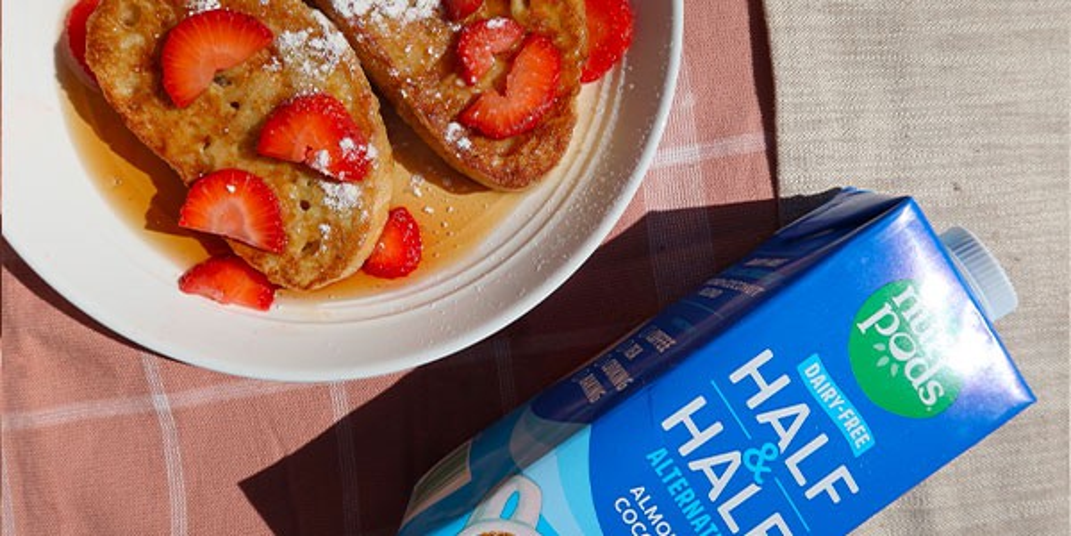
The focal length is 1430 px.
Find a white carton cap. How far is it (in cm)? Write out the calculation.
Position in the image: (980, 272)
Opposite edges: (950, 229), (1009, 311)
Apparent size = sqrt((1009 - 950)^2 + (311 - 229)^2) = 101 px
Actual size ≈ 3.1 cm
Depth = focal length * actual size / apparent size = 1430 * 3.1 / 101 = 43.9 cm
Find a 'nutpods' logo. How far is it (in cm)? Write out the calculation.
Position in the image: (902, 352)
Opposite edges: (880, 288), (925, 417)
Apparent size = sqrt((925 - 880)^2 + (417 - 288)^2) = 137 px
Actual size ≈ 4.1 cm
Depth = focal length * actual size / apparent size = 1430 * 4.1 / 137 = 42.8 cm
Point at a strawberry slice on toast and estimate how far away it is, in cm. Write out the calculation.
Position in the image: (316, 136)
Opposite edges: (268, 117), (370, 159)
Apparent size = sqrt((370 - 268)^2 + (159 - 117)^2) = 110 px
Actual size ≈ 3.5 cm
Depth = focal length * actual size / apparent size = 1430 * 3.5 / 110 = 45.5 cm
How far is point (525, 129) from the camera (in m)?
0.466
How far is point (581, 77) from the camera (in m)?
0.472
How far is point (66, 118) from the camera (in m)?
0.467
